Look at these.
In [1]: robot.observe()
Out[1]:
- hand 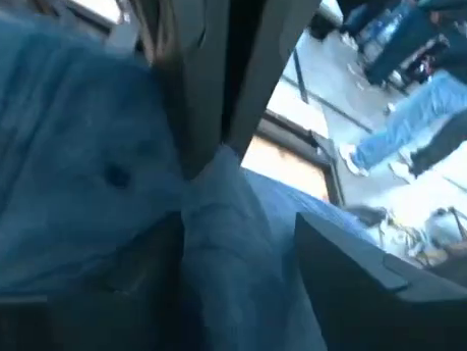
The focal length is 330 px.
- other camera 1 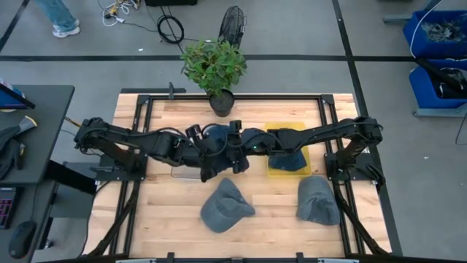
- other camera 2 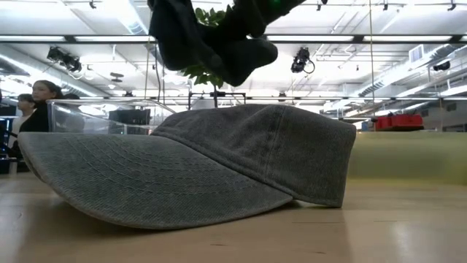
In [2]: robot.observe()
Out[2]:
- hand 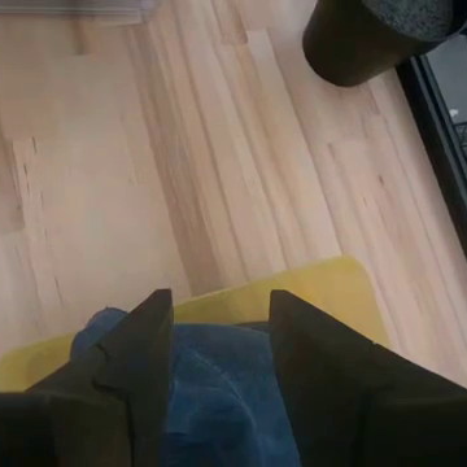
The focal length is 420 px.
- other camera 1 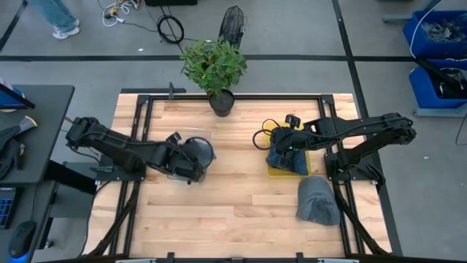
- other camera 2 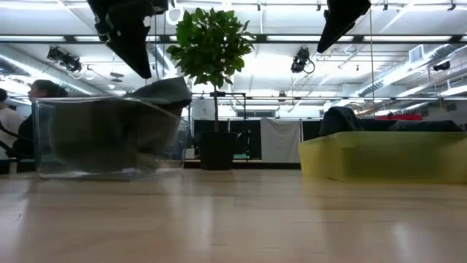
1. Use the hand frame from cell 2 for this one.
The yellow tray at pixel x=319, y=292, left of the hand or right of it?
Right.
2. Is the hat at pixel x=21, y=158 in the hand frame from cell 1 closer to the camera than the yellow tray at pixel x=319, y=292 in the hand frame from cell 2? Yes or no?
Yes.
